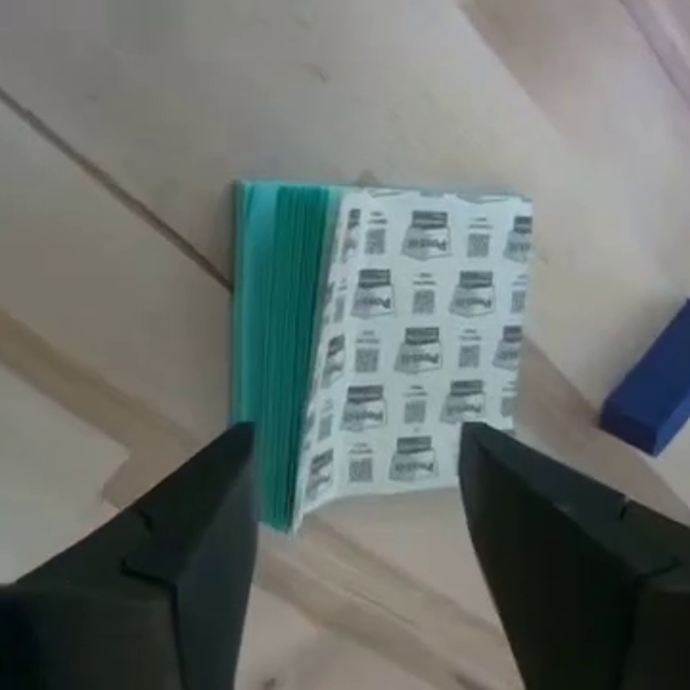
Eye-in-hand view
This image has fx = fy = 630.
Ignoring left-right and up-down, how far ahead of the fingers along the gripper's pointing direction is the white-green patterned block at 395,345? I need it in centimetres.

4.9

